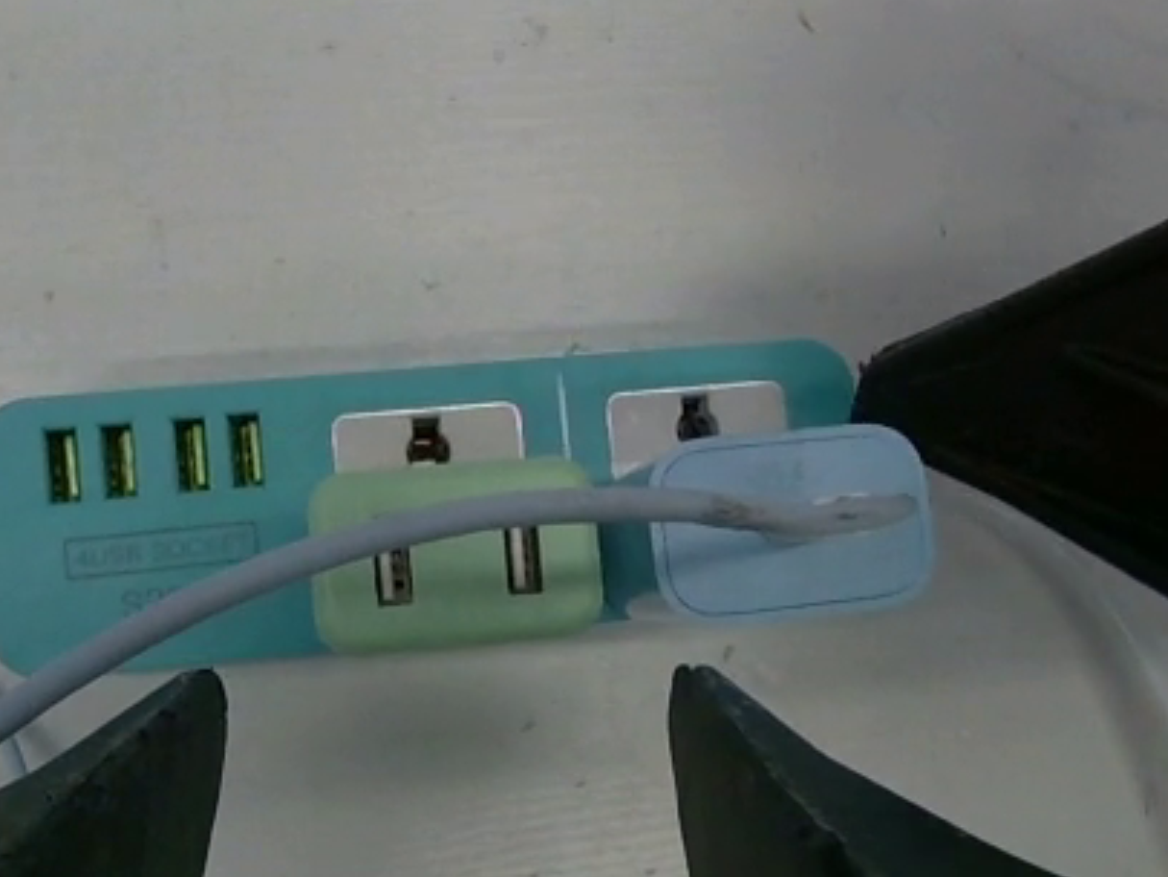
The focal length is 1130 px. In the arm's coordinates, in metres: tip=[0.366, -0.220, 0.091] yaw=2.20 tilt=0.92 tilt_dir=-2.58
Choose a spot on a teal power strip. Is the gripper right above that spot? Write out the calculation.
Teal power strip: pixel (119, 497)
Going straight down, the gripper lands at: (427, 654)
Error right in the picture ~ -0.055 m
Error up in the picture ~ 0.029 m
Picture right, in the arm's axes = (cos(yaw), sin(yaw)) = (cos(2.20), sin(2.20)) = (-0.589, 0.808)
Picture up, in the arm's axes = (-sin(yaw), cos(yaw)) = (-0.808, -0.589)
Move = error right * picture right + error up * picture up = -0.055 * (-0.589, 0.808) + 0.029 * (-0.808, -0.589) = (0.009, -0.062) m
Goal = tip + move = (0.366, -0.220) + (0.009, -0.062) = (0.375, -0.282) m
Distance to move = sqrt(0.009**2 + (-0.062)**2) = 0.063 m
Lined up (within 0.02 m)? 0.063 >= 0.02, so no
